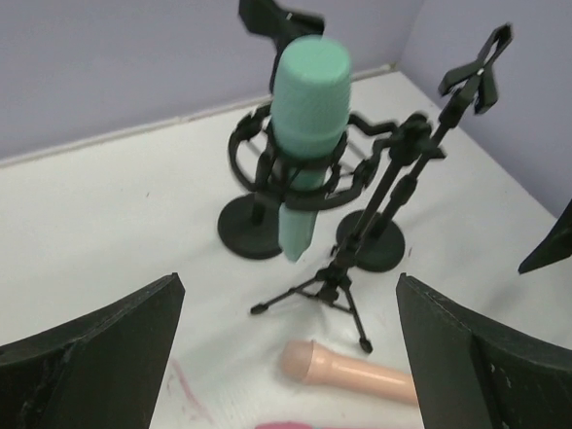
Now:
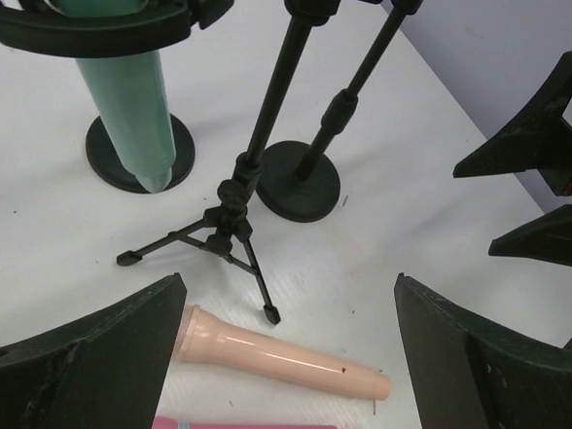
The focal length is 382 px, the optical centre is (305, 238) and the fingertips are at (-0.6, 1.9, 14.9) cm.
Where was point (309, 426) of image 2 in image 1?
out of view
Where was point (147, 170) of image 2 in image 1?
[294, 249]
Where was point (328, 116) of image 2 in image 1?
[395, 193]
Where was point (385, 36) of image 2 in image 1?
[436, 142]
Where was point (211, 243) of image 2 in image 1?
[323, 294]
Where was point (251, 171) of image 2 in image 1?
[357, 243]
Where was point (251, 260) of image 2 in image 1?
[350, 304]
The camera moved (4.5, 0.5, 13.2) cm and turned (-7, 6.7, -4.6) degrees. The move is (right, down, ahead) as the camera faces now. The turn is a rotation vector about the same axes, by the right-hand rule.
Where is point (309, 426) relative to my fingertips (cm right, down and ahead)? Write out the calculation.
Same point in image 1: out of view, so can't triangulate
Depth ≈ 33.6 cm
Right of the camera ≈ 0.4 cm
Down from the camera ≈ 16.7 cm
From the fingertips = (right, down, depth) − fingertips = (0.4, 16.7, 33.6) − (-0.6, 1.9, 14.9) = (1.0, 14.8, 18.7) cm
Between the fingers? no
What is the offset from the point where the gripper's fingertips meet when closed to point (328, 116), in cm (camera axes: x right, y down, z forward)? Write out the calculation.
Same point in image 1: (395, 193)
Lens distortion: small
Without the rotation = (395, 193) rotated by (7, -6.7, 4.6) degrees = (355, 152)
Disparity in y = 152 − 116 = 36 px
Pixels from centre = 152 − 238 = -86 px
Depth = (focal length × move down − pixels from centre × move ahead) ÷ disparity = (382 × 0.5 − (-86) × 13.2) ÷ 36 = (191 − (-1135.2)) ÷ 36 = 1326.2 ÷ 36 = 36.8 cm
Right of the camera = (x − centre x) × depth ÷ focal length = (328 − 305) × 36.8 ÷ 382 = 2.2 cm
Down from the camera = (y − centre y) × depth ÷ focal length = (116 − 238) × 36.8 ÷ 382 = -11.8 cm
From the fingertips = (right, down, depth) − fingertips = (2.2, -11.8, 36.8) − (-0.6, 1.9, 14.9) = (2.8, -13.7, 21.9) cm
Between the fingers? no
